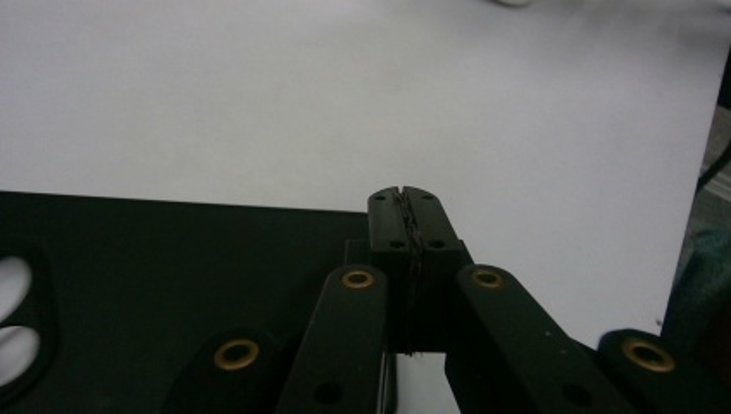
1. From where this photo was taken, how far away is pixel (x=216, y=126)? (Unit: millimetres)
That's 179 mm.
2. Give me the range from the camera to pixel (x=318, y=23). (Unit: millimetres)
Pixel (x=318, y=23) sits about 237 mm away.
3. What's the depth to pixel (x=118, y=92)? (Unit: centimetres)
The depth is 18.7 cm.
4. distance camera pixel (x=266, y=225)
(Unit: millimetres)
Maybe 139 mm.
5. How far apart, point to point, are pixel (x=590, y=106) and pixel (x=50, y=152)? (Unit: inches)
Straight line: 10.7 in.
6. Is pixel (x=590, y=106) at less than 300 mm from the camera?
yes
